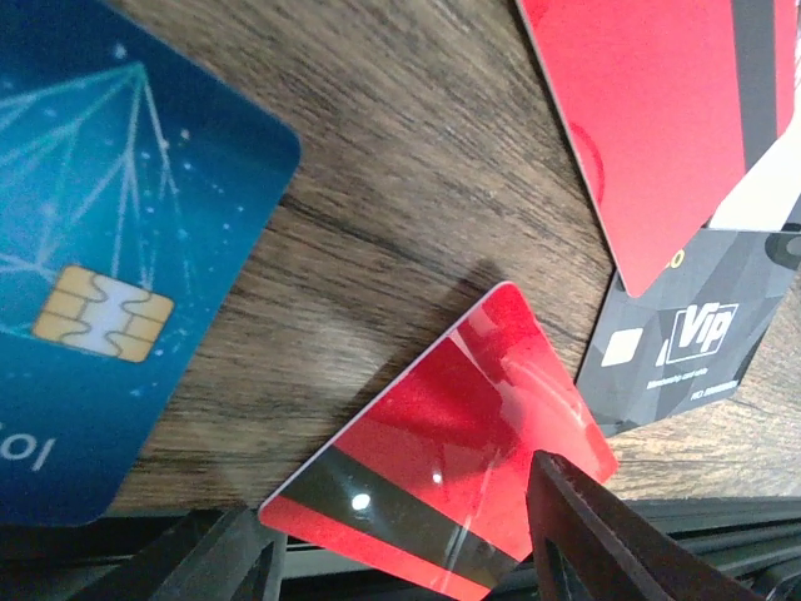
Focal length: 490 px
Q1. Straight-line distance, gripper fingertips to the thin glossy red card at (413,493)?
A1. 0.3 cm

